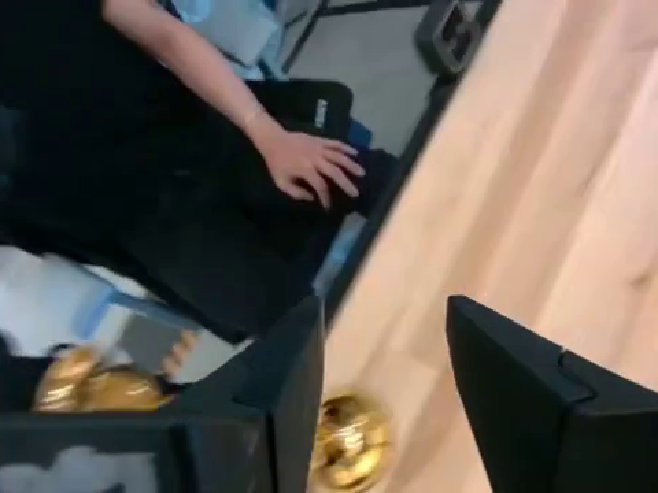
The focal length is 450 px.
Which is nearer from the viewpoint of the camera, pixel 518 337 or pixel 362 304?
pixel 518 337

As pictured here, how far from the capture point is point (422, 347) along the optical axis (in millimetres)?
303

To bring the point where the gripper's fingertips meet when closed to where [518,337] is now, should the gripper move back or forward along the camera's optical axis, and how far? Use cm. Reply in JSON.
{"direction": "back", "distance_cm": 2.8}

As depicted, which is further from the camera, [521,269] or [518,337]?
[521,269]

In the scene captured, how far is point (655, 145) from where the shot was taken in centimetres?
26.5

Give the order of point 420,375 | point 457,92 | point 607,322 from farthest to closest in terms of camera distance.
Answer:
point 457,92
point 420,375
point 607,322

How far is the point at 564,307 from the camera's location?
0.851 feet

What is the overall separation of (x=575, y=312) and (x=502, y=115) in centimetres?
16.9

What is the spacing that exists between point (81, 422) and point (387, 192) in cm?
35.9

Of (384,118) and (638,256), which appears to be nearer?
(638,256)

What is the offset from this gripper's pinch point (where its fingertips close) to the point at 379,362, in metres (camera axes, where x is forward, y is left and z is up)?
(0.210, -0.020, -0.065)

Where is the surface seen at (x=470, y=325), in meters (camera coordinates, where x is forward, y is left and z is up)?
(0.089, -0.029, -0.016)

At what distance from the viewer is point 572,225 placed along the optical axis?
27.6 cm

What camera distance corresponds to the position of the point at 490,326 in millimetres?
86

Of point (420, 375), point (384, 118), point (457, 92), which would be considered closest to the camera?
point (420, 375)

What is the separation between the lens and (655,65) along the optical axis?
28.6 centimetres

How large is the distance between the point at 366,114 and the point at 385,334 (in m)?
1.546

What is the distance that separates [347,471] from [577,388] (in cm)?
26.2

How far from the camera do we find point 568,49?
1.091ft

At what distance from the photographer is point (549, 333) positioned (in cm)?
25.9

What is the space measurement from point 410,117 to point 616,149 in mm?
1389

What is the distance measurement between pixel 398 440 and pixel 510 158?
216 mm

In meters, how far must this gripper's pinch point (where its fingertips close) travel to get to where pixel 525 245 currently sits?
0.215

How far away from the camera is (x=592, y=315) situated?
24.9 centimetres

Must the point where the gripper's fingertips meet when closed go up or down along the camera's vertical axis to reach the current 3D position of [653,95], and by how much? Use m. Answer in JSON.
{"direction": "up", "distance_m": 0.118}

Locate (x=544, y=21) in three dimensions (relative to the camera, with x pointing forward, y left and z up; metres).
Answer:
(0.358, -0.180, 0.188)

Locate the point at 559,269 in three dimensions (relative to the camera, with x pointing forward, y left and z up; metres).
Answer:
(0.269, -0.144, -0.014)
